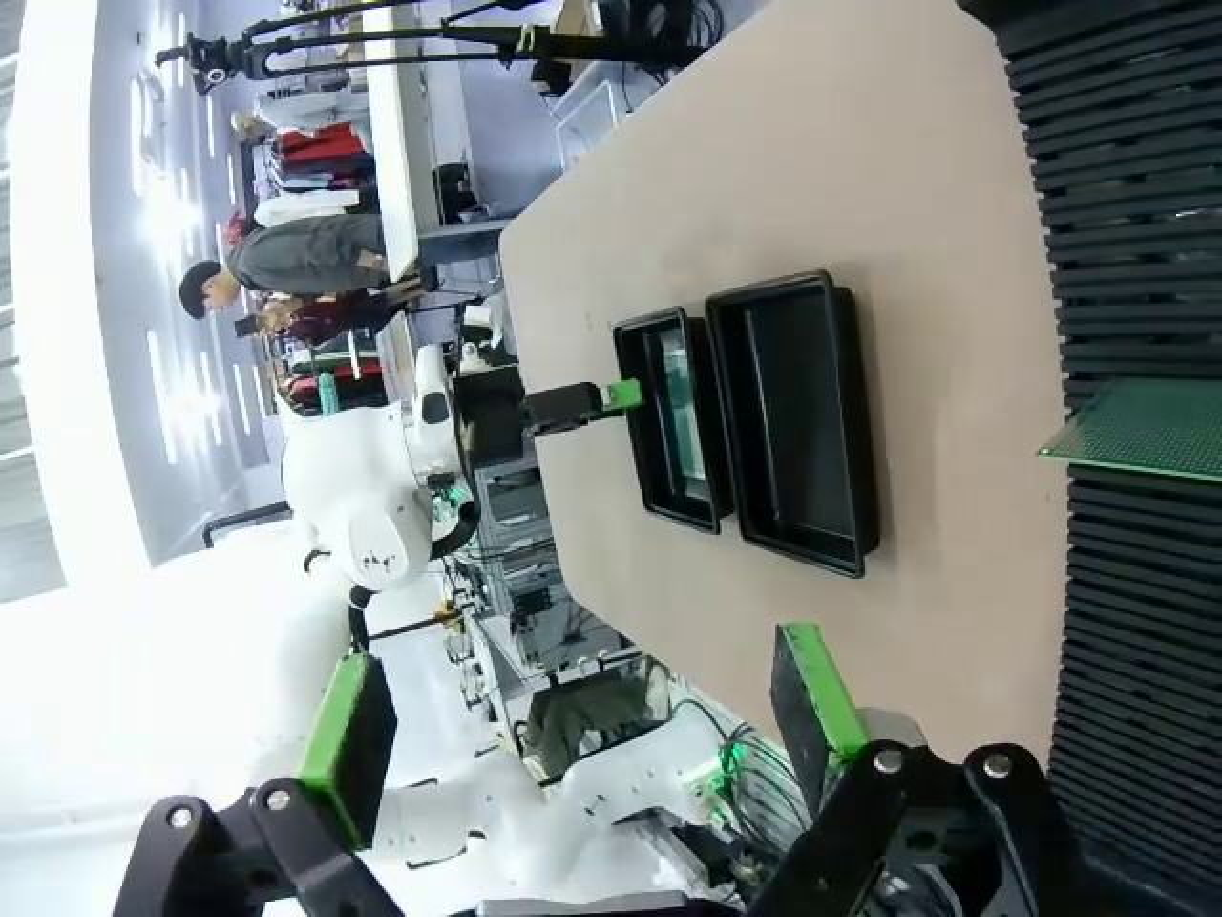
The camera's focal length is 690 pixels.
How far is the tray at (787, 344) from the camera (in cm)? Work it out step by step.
True size ~ 19.0 cm
Edges: (776, 282), (819, 565)
Size in pixels = sqrt((819 - 776)**2 + (565 - 282)**2) = 286 px
Distance = focal length * true size / size in pixels = 690 * 19.0 / 286 = 45.8 cm
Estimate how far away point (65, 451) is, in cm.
309.9
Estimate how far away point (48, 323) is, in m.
2.946
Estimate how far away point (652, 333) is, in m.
0.635
